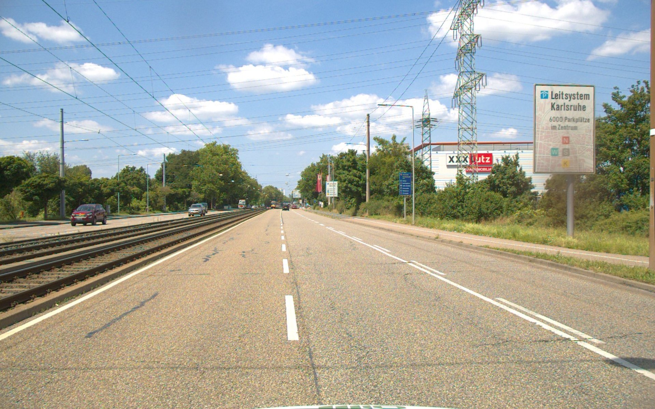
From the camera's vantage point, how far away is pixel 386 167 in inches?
2425

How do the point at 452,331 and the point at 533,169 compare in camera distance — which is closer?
the point at 452,331

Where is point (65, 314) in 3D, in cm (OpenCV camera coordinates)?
(-374, 151, 771)

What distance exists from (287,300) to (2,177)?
147 feet

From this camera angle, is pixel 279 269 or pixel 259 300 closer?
pixel 259 300

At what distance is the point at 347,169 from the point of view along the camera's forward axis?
70755 mm

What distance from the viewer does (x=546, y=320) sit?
7.33 m

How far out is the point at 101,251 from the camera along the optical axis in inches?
781

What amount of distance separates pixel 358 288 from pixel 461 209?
1248 inches

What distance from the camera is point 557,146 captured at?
68.0 feet

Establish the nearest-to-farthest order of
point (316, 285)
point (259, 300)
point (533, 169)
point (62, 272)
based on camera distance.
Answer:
1. point (259, 300)
2. point (316, 285)
3. point (62, 272)
4. point (533, 169)

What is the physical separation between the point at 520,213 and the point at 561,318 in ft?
92.9

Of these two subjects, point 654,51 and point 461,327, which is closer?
point 461,327

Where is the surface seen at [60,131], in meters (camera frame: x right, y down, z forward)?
(-29.71, -7.23, 60.19)

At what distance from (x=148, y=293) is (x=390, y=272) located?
5393mm

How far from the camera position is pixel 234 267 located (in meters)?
13.4

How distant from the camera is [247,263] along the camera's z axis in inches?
557

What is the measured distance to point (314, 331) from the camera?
22.2 feet

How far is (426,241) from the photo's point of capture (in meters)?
23.0

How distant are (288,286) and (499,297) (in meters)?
3.79

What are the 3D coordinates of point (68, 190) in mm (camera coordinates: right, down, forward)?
(-27428, -1062, 57149)

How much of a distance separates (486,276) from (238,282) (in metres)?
5.30

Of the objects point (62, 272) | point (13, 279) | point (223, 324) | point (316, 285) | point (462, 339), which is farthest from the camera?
point (62, 272)
